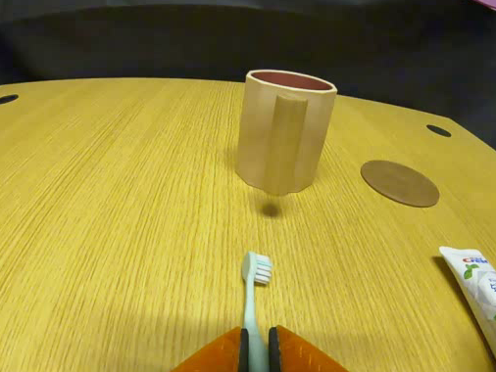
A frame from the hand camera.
What is the distance between the camera and the beige cup seen at x=285, y=132?
(A) 86mm
(B) 185mm
(C) 400mm
B
Teleop here, how wide is the beige cup seen at x=285, y=132 so I can set the jaws?
(A) 148mm
(B) 32mm
(C) 318mm
(D) 69mm
D
Guess how far the pale toothbrush seen at x=259, y=361 is from the lens.
(A) 124mm
(B) 250mm
A
Out of the round brown coaster seen at x=399, y=183 and the wooden desktop seen at x=28, y=240, which one is the farther away?
(A) the round brown coaster
(B) the wooden desktop
A
